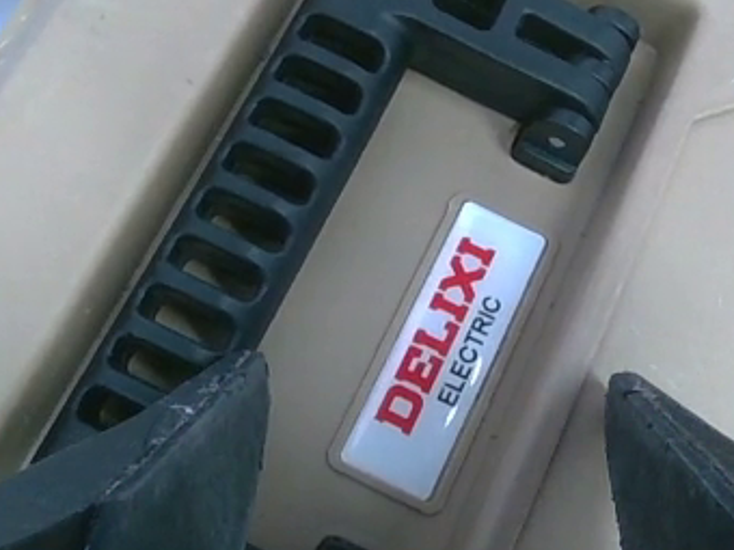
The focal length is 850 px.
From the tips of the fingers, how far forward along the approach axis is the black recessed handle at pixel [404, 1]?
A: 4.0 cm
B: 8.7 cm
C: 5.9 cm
C: 5.9 cm
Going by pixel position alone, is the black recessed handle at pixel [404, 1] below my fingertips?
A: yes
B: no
B: no
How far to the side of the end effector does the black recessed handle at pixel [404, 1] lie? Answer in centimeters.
left: 0.6 cm
